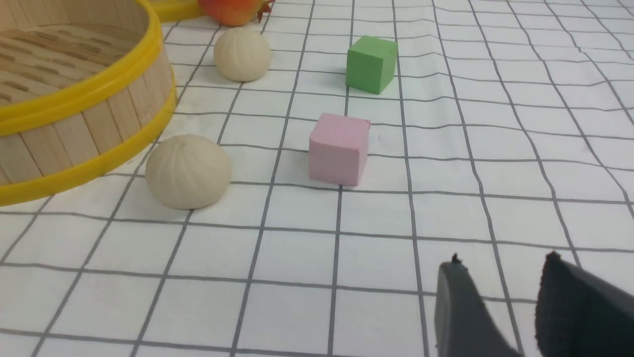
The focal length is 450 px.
What's nearer the camera in this picture, point (210, 276) or point (454, 59)?
It looks like point (210, 276) is nearer.
From where this photo was taken, how far away is point (495, 163), in cm? Round it.
It's 33 cm away.
distance from camera to point (397, 327), in cm? Round it.
It's 23 cm away.
In this picture, how far from the camera is point (255, 52), in cm? Round it.
It's roughly 40 cm from the lens.
Estimate depth: point (202, 88). In cm, please. Round it.
Maybe 41 cm.
Range to point (265, 78), in cm? Round it.
Roughly 42 cm.
